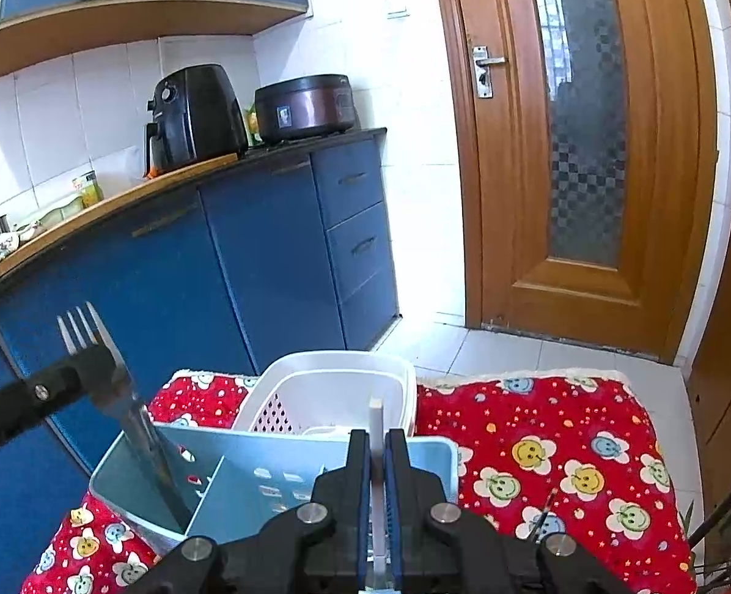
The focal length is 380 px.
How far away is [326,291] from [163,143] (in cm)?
64.3

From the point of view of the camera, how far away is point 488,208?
1217mm

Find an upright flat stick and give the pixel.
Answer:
[375, 416]

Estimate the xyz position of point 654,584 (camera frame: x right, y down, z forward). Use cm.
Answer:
(20.6, 19.2, 14.2)

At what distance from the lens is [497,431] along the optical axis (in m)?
0.308

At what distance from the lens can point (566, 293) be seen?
1195mm

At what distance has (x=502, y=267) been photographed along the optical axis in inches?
50.63

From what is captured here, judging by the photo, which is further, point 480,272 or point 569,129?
point 480,272

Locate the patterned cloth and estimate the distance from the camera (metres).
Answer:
(555,452), 0.272 metres

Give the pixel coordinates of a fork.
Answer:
(117, 393)

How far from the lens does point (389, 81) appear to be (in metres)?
1.157

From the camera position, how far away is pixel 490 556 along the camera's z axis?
5.8 centimetres

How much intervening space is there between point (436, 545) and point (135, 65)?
1.388 metres

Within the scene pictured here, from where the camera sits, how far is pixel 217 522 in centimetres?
16.5

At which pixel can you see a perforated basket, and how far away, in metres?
(335, 385), 0.324 metres

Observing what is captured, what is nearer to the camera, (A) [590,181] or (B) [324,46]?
(A) [590,181]

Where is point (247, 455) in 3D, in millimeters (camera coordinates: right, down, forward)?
(-64, 83, 182)

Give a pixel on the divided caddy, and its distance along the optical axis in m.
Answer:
(135, 475), 0.179 m

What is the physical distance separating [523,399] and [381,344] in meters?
1.145

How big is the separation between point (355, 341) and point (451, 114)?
853mm

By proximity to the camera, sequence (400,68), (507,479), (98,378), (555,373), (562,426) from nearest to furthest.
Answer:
(98,378) → (507,479) → (562,426) → (555,373) → (400,68)

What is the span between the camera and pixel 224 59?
1.184 metres
